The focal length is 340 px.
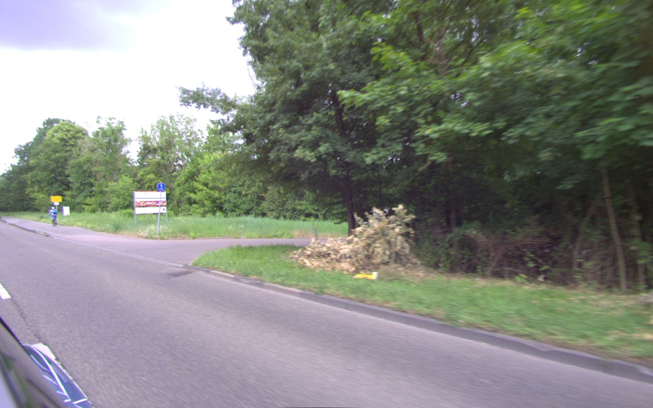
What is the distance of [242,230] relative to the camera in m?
20.6

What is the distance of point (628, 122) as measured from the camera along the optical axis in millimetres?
4305

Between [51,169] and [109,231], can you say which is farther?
[51,169]

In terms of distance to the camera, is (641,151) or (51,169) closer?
(641,151)

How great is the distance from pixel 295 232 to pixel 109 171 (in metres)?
55.6

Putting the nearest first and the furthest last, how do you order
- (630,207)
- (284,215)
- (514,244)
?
(630,207), (514,244), (284,215)

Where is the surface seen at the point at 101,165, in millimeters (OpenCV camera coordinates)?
(-46696, -7699, 72100)

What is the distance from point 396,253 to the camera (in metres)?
7.25

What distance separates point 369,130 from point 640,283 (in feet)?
24.5

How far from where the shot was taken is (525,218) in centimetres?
794

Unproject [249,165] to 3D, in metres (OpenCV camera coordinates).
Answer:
(-2.19, -1.10, 10.38)

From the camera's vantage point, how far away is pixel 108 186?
5892 cm

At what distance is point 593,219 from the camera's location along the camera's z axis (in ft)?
21.9

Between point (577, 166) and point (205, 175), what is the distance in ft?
122

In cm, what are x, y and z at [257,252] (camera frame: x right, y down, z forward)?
(-181, 137, 963)

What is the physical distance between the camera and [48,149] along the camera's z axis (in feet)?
253

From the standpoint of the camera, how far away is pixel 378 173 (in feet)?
40.2

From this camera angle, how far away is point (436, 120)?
23.3 feet

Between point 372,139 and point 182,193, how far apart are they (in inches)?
1563

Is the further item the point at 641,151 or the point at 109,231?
the point at 109,231

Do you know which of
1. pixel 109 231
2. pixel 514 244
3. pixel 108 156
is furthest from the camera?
pixel 108 156

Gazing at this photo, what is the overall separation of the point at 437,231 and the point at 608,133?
494cm

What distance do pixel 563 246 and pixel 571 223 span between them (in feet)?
1.58
